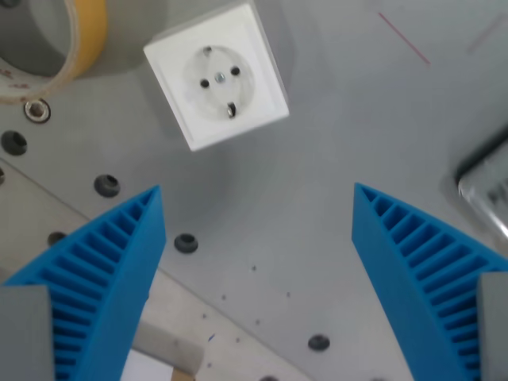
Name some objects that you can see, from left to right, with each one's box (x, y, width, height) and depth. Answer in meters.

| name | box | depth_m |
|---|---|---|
| yellow tape roll | [0, 0, 107, 104] | 0.260 |
| silver metal object | [24, 99, 27, 25] | 0.318 |
| white power socket | [144, 1, 145, 150] | 0.275 |
| silver metal object | [214, 72, 12, 11] | 0.276 |
| silver metal object | [458, 143, 50, 96] | 0.323 |

